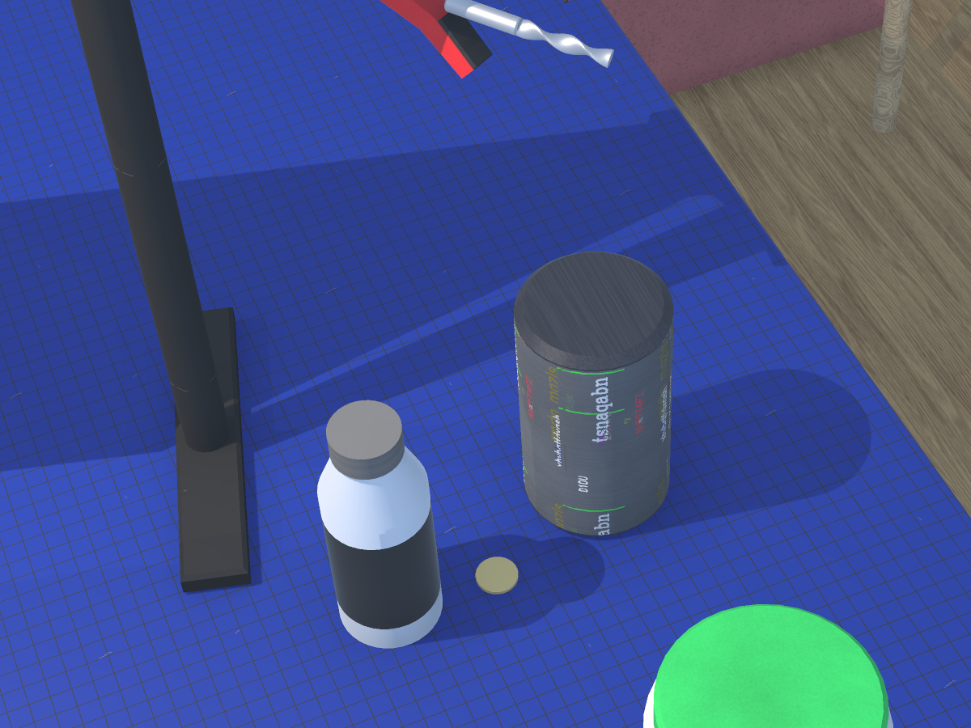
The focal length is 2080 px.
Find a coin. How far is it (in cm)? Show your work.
Location: (497, 575)
Edges: (476, 575), (518, 575)
Size in the image = 518 − 476 = 42 px
Physical size ≈ 1.9 cm
Depth = focal length × physical size ÷ size in the image = 2080 × 1.9 ÷ 42 = 94.1 cm
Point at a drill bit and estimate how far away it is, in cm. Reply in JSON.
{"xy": [525, 29], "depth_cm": 83.2}
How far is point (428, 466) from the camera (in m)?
0.959
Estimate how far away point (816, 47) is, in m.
2.430
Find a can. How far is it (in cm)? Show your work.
Location: (595, 391)
Edges: (519, 393), (671, 393)
Size in the image = 671 − 519 = 152 px
Physical size ≈ 6.4 cm
Depth = focal length × physical size ÷ size in the image = 2080 × 6.4 ÷ 152 = 87.6 cm
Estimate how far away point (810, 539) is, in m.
0.921
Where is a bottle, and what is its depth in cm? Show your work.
Location: (379, 528)
Edges: (324, 533), (432, 515)
Size in the image = √((432 − 324)² + (533 − 515)²) = 109 px
Physical size ≈ 4.4 cm
Depth = focal length × physical size ÷ size in the image = 2080 × 4.4 ÷ 109 = 84.0 cm
